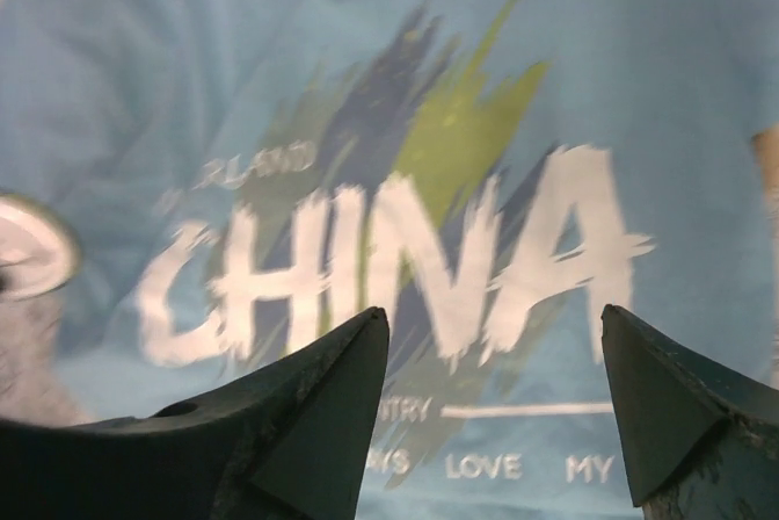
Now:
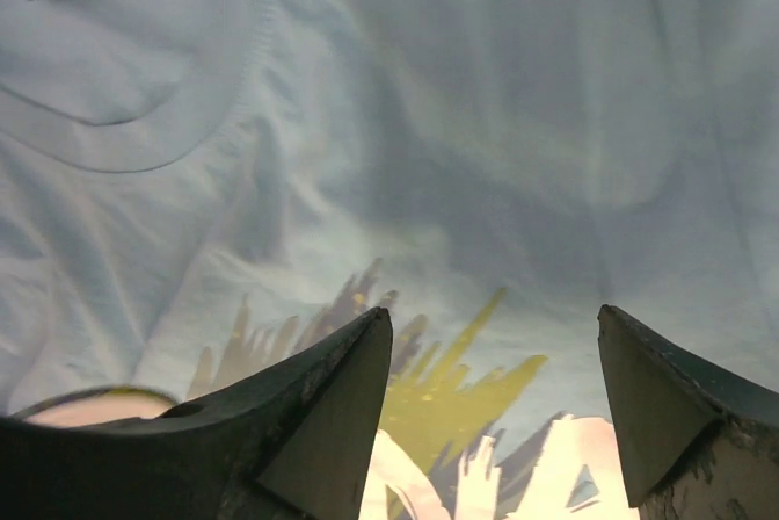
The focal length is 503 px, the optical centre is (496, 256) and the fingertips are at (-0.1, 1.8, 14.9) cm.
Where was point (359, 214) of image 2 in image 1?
out of view
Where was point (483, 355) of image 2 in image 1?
[498, 60]
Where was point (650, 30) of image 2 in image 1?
out of view
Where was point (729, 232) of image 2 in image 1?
out of view
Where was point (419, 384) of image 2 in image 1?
[443, 101]
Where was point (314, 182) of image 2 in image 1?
out of view
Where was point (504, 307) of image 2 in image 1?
[520, 6]
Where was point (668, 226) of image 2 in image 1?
out of view
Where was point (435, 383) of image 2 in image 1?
[457, 97]
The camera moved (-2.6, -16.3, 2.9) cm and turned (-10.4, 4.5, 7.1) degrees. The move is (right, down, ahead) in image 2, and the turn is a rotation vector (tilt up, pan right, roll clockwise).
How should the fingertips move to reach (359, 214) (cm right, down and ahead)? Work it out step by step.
Same point in image 1: out of view, so can't triangulate
Estimated depth ~ 17.8 cm
Right of the camera = (x - centre x) * depth / focal length = (359 - 496) * 17.8 / 503 = -4.8 cm
Down from the camera = (y - centre y) * depth / focal length = (214 - 256) * 17.8 / 503 = -1.5 cm
Offset = (right, down, depth) - fingertips = (-4.8, -1.5, 17.8) - (-0.1, 1.8, 14.9) = (-4.7, -3.3, 2.9) cm
If I closed now, would that point be between the fingertips? no
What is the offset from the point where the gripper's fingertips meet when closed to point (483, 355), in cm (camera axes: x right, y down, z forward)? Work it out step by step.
Same point in image 1: (498, 60)
Lens distortion: small
Without the rotation = (498, 60) rotated by (10.4, -4.5, -7.1) degrees = (424, -52)
Shift in y = -52 - 355 = -407 px
Pixels from centre = -52 - 256 = -308 px
Depth = (focal length * move down - pixels from centre * move ahead) / shift = (503 * (-16.3) - (-308) * 2.9) / (-407) = (-8198.9 - (-893.2)) / (-407) = -7305.7 / (-407) = 18.0 cm
Right of the camera = (x - centre x) * depth / focal length = (483 - 496) * 18.0 / 503 = -0.5 cm
Down from the camera = (y - centre y) * depth / focal length = (355 - 256) * 18.0 / 503 = 3.5 cm
Offset = (right, down, depth) - fingertips = (-0.5, 3.5, 18.0) - (-0.1, 1.8, 14.9) = (-0.4, 1.7, 3.1) cm
If I closed now, would that point be between the fingertips? no
